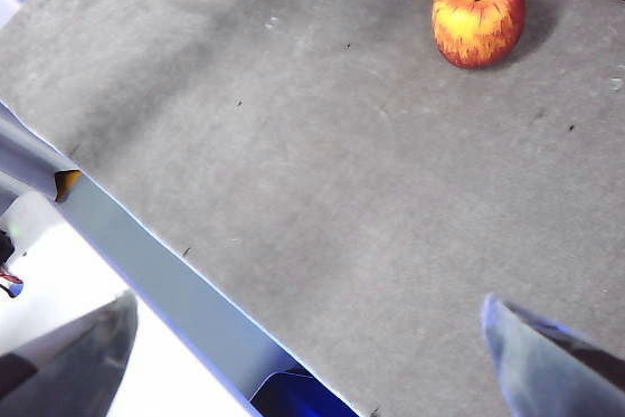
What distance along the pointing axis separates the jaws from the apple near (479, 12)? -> Estimated 276 mm.
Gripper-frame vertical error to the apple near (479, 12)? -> It's 74 mm up.
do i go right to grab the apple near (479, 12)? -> Yes
